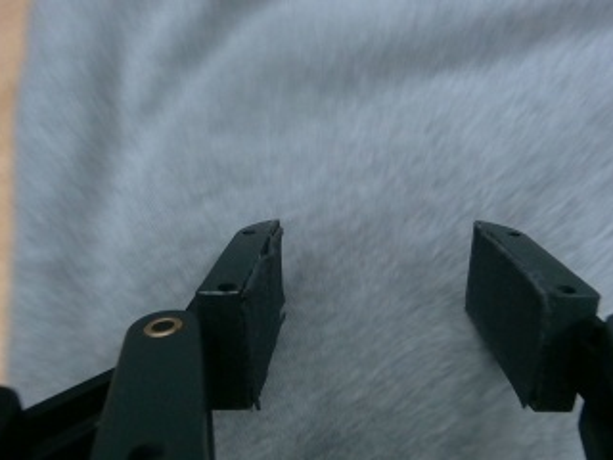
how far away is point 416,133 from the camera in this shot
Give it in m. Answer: 0.135 m.
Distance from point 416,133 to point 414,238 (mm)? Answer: 38 mm.
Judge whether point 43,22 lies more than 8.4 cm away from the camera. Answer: Yes.
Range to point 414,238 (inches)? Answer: 4.7 in.
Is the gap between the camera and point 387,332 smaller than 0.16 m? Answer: Yes.
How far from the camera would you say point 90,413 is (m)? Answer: 0.068 m.
